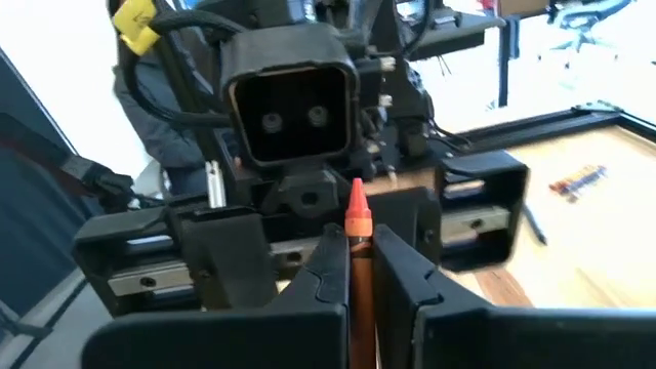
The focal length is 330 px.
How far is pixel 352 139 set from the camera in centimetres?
13.9

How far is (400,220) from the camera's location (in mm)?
128

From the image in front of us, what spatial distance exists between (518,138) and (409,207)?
0.585 meters

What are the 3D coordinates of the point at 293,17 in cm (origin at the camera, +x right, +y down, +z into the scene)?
(-2.1, -8.5, 16.8)

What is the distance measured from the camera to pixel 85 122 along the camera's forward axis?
2.159m

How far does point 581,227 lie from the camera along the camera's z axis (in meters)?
0.423

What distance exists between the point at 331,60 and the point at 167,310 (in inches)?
5.31

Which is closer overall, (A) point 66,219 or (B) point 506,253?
(B) point 506,253

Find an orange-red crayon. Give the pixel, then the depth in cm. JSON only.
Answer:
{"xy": [358, 241], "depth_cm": 9.4}

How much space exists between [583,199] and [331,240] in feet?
1.674

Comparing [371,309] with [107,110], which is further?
[107,110]

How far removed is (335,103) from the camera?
128mm

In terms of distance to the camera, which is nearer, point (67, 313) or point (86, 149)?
point (67, 313)

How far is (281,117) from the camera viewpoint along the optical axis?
0.130 meters

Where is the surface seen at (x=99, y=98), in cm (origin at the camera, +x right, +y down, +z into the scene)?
(-162.3, -59.4, 227.6)

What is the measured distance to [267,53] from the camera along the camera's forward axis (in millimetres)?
120

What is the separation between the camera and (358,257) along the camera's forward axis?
0.269 feet

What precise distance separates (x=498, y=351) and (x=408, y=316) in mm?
28
